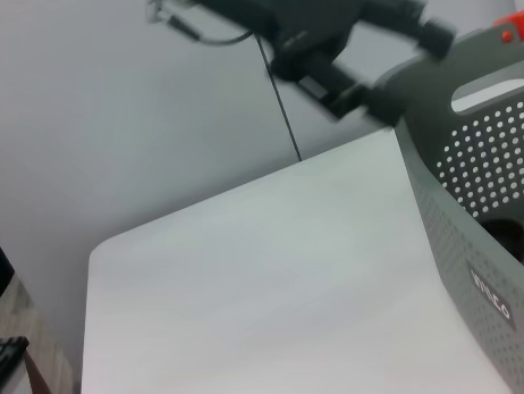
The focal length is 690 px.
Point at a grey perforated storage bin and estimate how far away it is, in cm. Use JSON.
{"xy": [481, 161], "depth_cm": 59.3}
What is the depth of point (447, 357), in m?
0.522
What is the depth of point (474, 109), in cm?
57.8
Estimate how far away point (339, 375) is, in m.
0.544
